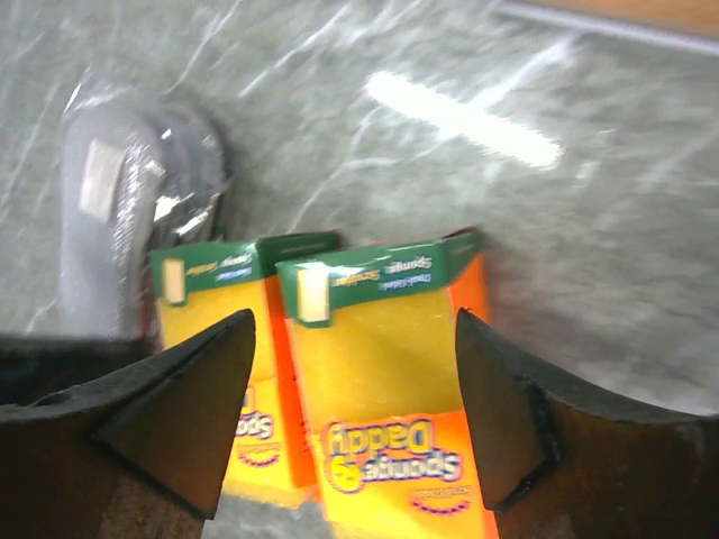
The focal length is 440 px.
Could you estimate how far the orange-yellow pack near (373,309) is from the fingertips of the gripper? 18 millimetres
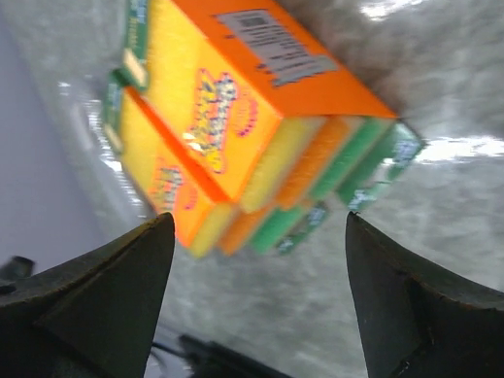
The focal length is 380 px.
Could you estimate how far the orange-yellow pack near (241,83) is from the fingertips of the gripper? 62 millimetres
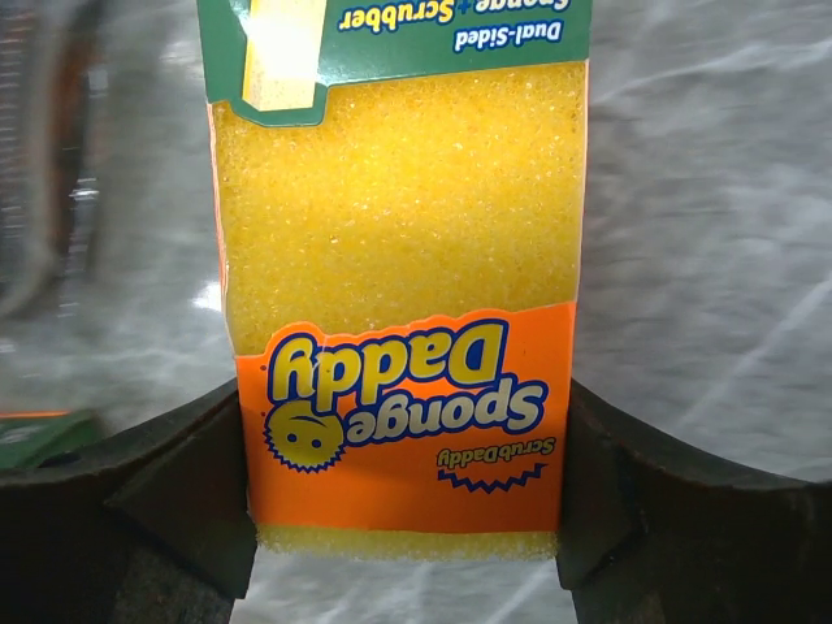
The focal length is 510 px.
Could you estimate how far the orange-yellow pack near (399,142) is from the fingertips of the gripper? 75 millimetres
